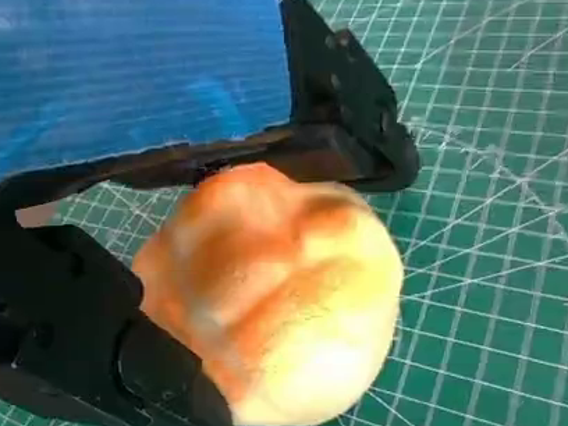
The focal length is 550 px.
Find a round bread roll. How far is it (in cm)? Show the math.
Position in the image: (270, 274)
Edges: (198, 187), (363, 392)
Apparent span = √((363 - 198)² + (392 - 187)²) = 263 px
Physical span ≈ 6.9 cm
Distance = focal length · physical span / apparent span = 550 · 6.9 / 263 = 14.4 cm
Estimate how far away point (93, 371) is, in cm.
8.3
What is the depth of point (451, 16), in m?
0.225
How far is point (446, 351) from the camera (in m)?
0.153
